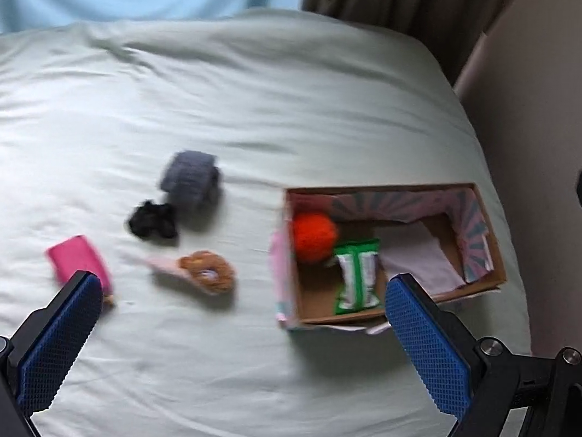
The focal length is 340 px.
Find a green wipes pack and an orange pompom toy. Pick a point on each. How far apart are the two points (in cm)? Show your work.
Green wipes pack: pixel (358, 258), depth ≈ 43.8 cm
Orange pompom toy: pixel (315, 233), depth ≈ 42.8 cm
Gap in the image plane ≈ 7.6 cm
Depth gap = 43.8 − 42.8 = 1.0 cm
Distance = √(gap in the image plane² + depth gap²) = √(7.6² + 1.0²) = 7.7 cm
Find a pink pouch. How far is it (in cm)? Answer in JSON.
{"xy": [73, 255], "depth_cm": 42.5}
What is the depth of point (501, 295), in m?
0.434
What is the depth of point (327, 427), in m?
0.350
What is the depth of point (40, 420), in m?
0.320
